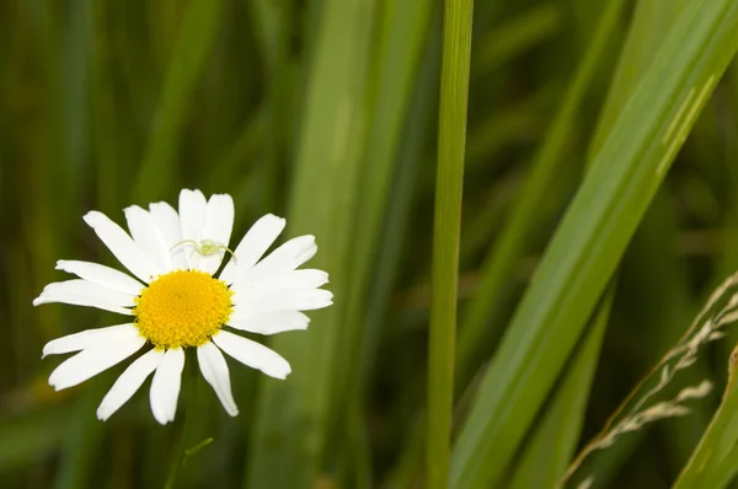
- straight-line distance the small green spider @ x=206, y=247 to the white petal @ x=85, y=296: 21 mm.
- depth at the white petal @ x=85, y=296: 188 mm.
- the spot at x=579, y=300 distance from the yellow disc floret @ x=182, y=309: 71 mm.
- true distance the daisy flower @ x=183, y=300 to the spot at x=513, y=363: 65 mm.
